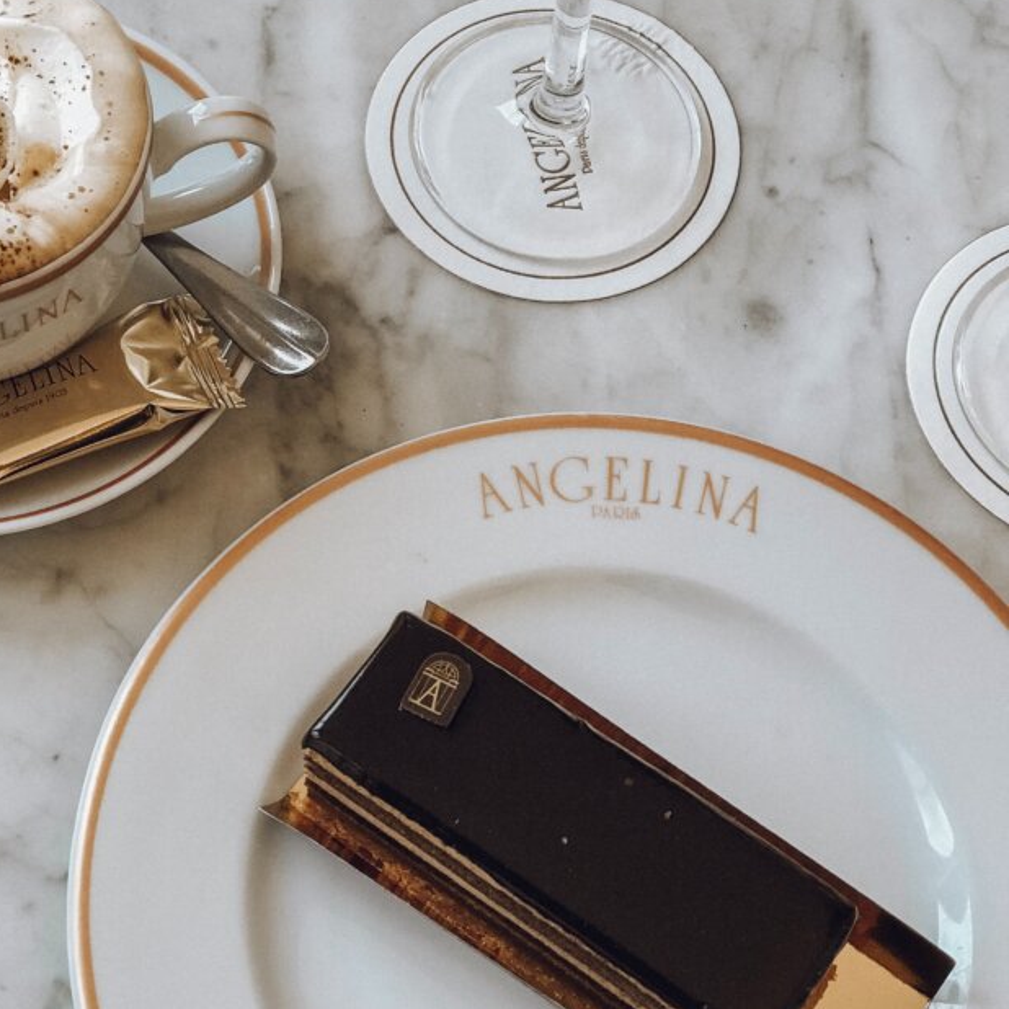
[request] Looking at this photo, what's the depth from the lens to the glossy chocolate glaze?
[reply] ~490 mm
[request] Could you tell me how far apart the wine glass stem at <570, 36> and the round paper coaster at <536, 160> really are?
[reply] ~35 mm
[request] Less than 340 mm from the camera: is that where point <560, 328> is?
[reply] no
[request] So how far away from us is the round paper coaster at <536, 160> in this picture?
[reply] ~609 mm
